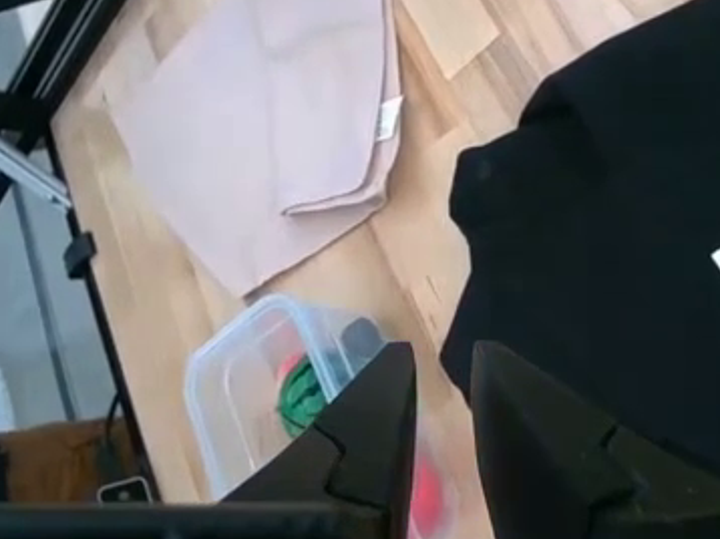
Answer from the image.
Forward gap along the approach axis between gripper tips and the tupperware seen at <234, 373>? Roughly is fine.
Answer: Roughly 28 cm ahead of the tips.
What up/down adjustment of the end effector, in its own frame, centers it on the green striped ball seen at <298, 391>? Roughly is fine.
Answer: The TCP, moving up or down in gripper coordinates to center on the green striped ball seen at <298, 391>, needs to go 15 cm down.
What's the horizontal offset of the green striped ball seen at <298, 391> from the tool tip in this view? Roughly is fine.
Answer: For the green striped ball seen at <298, 391>: 7 cm to the left.
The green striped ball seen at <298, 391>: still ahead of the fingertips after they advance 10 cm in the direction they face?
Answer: Yep.
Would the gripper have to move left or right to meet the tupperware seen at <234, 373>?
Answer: Hmm, left.
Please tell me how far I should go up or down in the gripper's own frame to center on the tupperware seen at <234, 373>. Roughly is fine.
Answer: The up/down offset of the tupperware seen at <234, 373> from the tool axis, in the gripper's own frame, is 17 cm down.
